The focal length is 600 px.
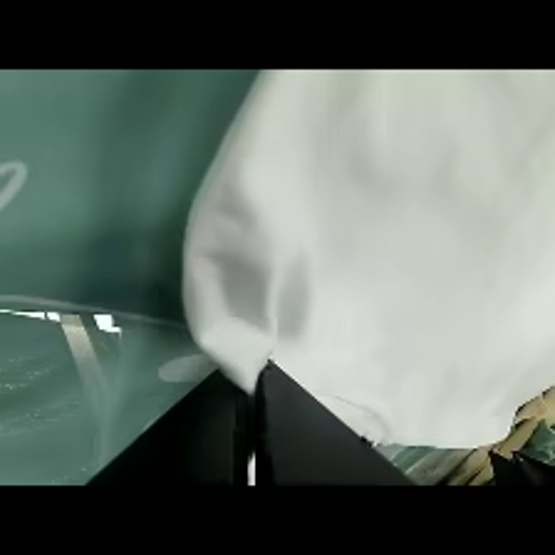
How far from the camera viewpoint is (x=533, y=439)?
31.87 inches
